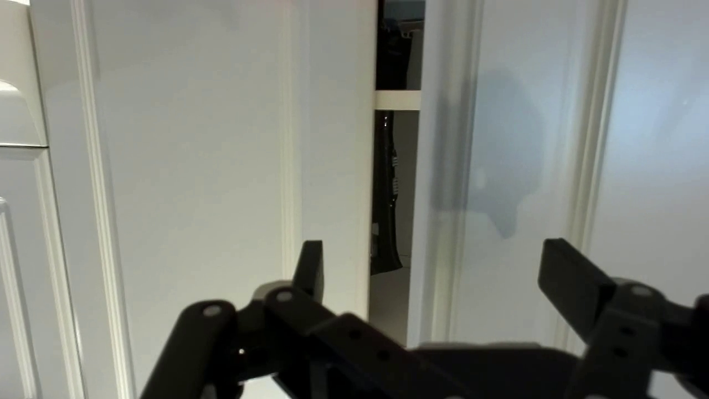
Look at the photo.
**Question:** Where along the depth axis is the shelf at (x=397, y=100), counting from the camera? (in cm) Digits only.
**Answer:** 41.2

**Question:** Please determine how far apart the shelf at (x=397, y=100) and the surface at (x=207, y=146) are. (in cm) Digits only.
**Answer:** 19.8

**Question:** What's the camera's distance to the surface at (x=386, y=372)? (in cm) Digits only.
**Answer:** 8.0

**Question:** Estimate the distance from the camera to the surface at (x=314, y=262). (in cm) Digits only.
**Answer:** 13.7

